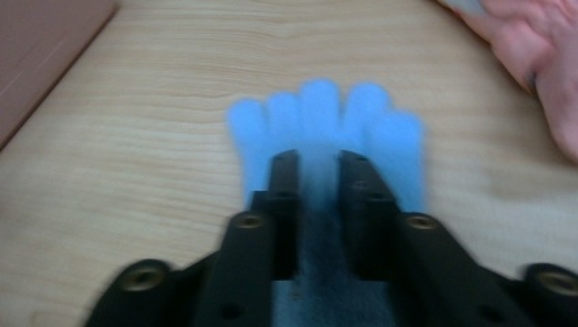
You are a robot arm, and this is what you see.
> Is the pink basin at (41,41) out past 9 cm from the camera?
yes
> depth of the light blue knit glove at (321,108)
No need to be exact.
13 cm
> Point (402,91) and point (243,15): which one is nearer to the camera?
point (402,91)
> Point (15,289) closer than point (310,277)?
no
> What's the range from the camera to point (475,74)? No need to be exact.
14 cm
